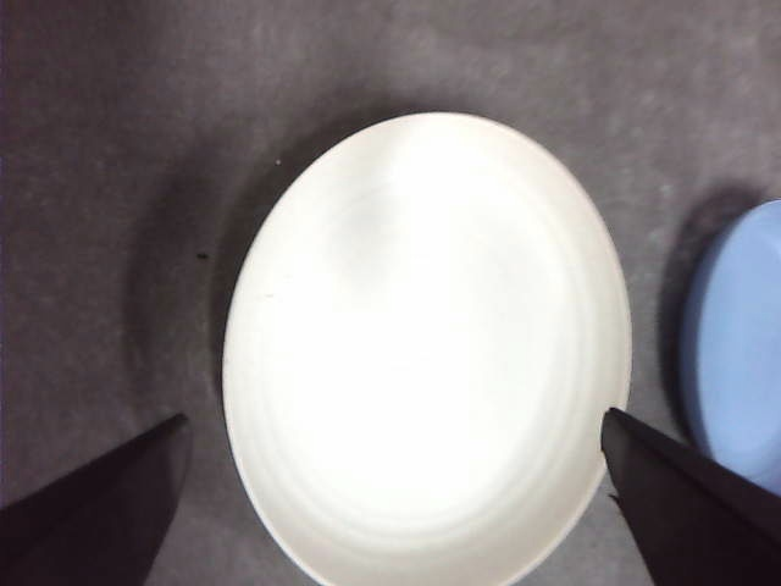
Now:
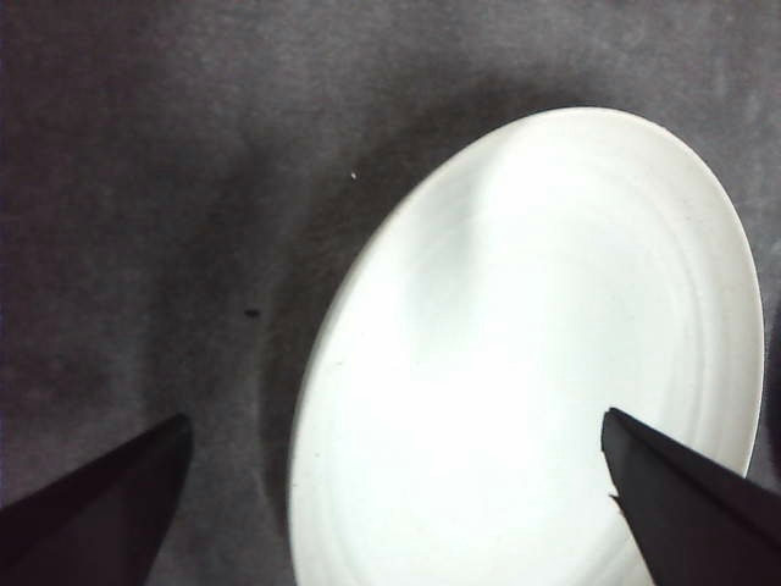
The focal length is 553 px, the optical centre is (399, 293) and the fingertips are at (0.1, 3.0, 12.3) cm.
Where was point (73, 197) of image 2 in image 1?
[78, 167]
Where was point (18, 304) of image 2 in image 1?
[37, 238]
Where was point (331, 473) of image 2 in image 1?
[263, 378]
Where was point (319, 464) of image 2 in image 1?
[252, 370]
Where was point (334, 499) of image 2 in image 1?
[266, 397]
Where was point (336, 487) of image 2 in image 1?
[267, 388]
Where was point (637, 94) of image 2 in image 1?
[508, 112]
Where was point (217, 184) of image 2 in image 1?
[178, 163]
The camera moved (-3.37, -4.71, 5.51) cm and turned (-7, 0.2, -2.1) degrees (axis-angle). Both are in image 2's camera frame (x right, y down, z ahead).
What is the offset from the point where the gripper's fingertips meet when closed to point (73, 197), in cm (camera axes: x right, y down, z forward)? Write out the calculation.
In image 1: (78, 167)
Lens distortion: small
Without the rotation = (78, 167) rotated by (7, -0.2, 2.1) degrees = (69, 81)
Parallax in y = 81 − 197 = -116 px
Pixels from centre = 81 − 293 = -212 px
Depth = (focal length × move down − pixels from centre × move ahead) ÷ parallax = (553 × (-4.71) − (-212) × 5.51) ÷ (-116) = (-2604.63 − (-1168.12)) ÷ (-116) = -1436.51 ÷ (-116) = 12.4 cm
Right of the camera = (x − centre x) × depth ÷ focal length = (73 − 399) × 12.4 ÷ 553 = -7.3 cm
Down from the camera = (y − centre y) × depth ÷ focal length = (197 − 293) × 12.4 ÷ 553 = -2.2 cm
From the fingertips = (right, down, depth) − fingertips = (-7.3, -2.2, 12.4) − (0.1, 3.0, 12.3) = (-7.4, -5.2, 0.1) cm
Between the fingers? no
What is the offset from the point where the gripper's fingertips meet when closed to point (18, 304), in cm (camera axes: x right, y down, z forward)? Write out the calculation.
In image 1: (37, 238)
Lens distortion: small
Without the rotation = (37, 238) rotated by (7, -0.2, 2.1) degrees = (30, 155)
Parallax in y = 155 − 304 = -149 px
Pixels from centre = 155 − 293 = -138 px
Depth = (focal length × move down − pixels from centre × move ahead) ÷ parallax = (553 × (-4.71) − (-138) × 5.51) ÷ (-149) = (-2604.63 − (-760.38)) ÷ (-149) = -1844.25 ÷ (-149) = 12.4 cm
Right of the camera = (x − centre x) × depth ÷ focal length = (18 − 399) × 12.4 ÷ 553 = -8.5 cm
Down from the camera = (y − centre y) × depth ÷ focal length = (304 − 293) × 12.4 ÷ 553 = 0.2 cm
From the fingertips = (right, down, depth) − fingertips = (-8.5, 0.2, 12.4) − (0.1, 3.0, 12.3) = (-8.6, -2.8, 0.1) cm
Between the fingers? no
